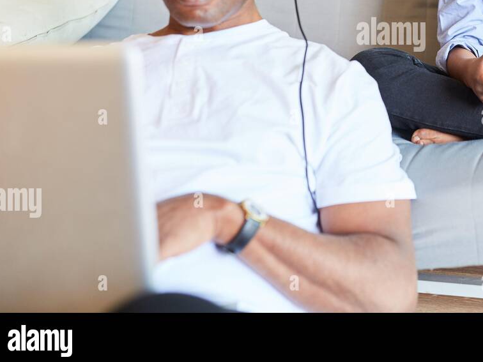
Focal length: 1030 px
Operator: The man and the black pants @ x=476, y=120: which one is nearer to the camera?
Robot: The man
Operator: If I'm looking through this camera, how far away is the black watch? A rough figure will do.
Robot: About 1.1 m
